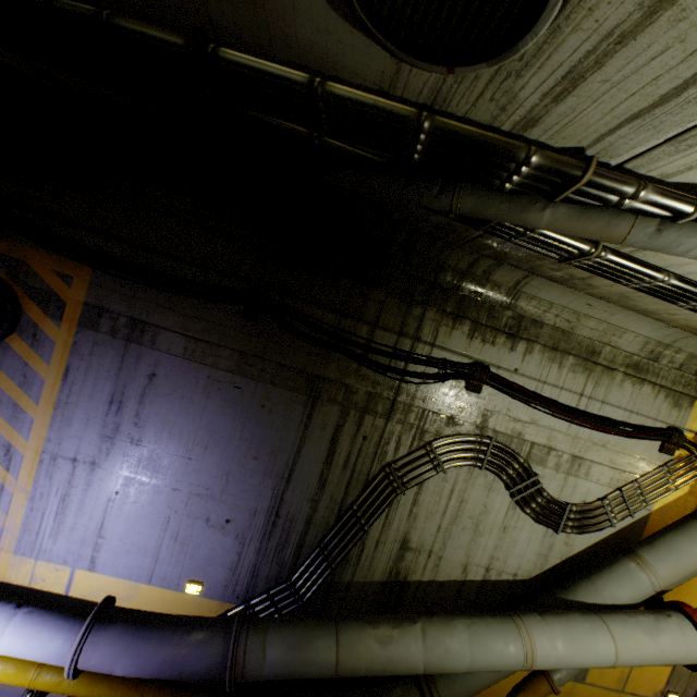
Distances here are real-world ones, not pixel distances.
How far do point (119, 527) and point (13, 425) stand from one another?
1.75 meters

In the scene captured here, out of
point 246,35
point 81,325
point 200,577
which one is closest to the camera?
point 246,35

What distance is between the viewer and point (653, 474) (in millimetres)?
4879

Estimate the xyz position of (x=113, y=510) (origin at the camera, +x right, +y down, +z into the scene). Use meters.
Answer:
(-2.92, 2.01, 4.34)

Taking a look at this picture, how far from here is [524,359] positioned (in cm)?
464

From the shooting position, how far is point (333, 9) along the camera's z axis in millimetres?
1499

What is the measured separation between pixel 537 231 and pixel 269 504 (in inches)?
167

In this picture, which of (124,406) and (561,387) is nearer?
(124,406)

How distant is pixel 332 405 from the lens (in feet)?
14.6

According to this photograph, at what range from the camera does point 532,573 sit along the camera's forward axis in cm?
493

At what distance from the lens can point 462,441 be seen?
15.0 feet

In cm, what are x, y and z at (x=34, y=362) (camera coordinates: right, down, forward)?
(-370, 16, 410)

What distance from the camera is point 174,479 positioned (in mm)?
4371

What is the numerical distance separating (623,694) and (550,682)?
224cm

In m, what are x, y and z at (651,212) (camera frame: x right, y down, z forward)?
(1.69, -0.75, 1.94)

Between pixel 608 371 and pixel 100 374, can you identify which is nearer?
pixel 100 374

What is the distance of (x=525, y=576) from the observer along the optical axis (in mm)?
4930

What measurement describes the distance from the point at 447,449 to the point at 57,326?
196 inches

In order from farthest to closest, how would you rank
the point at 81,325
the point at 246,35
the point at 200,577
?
the point at 200,577
the point at 81,325
the point at 246,35

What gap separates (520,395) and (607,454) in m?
1.63

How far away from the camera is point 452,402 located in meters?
4.60

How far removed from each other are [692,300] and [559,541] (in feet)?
12.1
